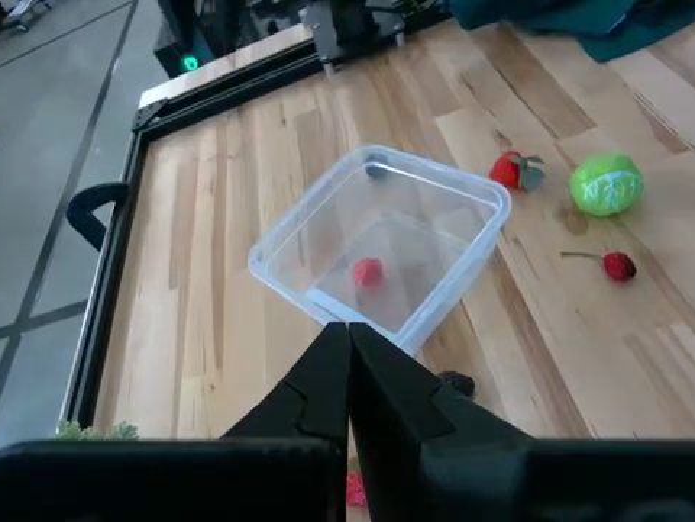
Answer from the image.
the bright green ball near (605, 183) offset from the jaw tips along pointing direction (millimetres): 262
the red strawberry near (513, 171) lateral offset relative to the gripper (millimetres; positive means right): +171
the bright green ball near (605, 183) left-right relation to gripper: right
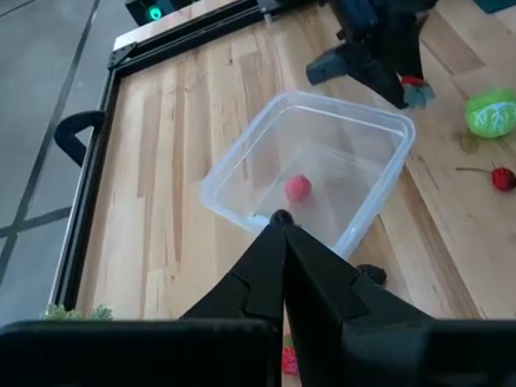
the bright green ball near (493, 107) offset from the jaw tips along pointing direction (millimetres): 263
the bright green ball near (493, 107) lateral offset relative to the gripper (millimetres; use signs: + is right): +215
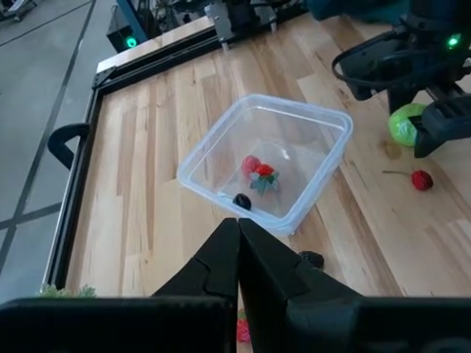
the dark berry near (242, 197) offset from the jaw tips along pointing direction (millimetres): 274
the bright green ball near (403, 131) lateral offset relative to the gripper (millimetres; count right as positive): +208
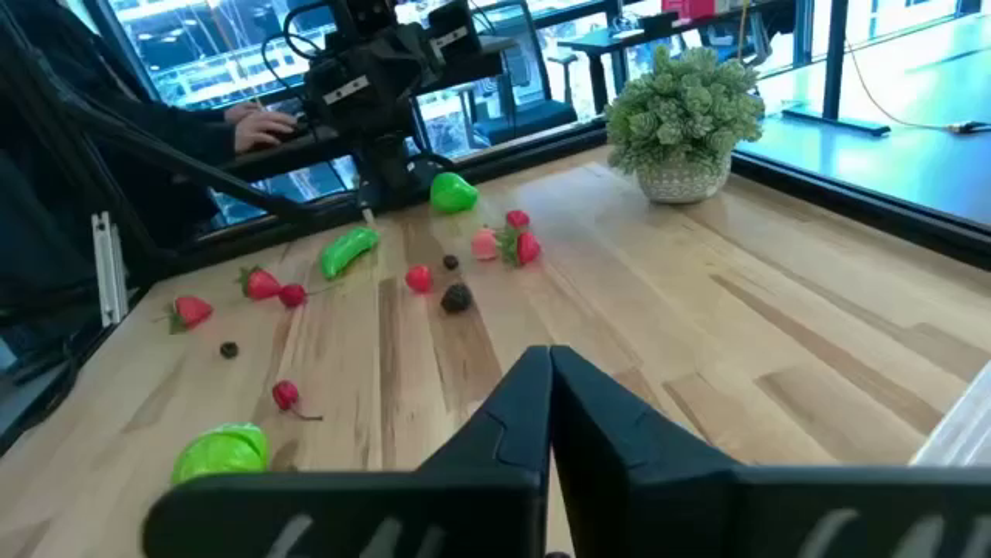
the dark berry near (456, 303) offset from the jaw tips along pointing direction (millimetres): 306
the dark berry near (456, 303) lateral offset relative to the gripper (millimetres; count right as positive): -50
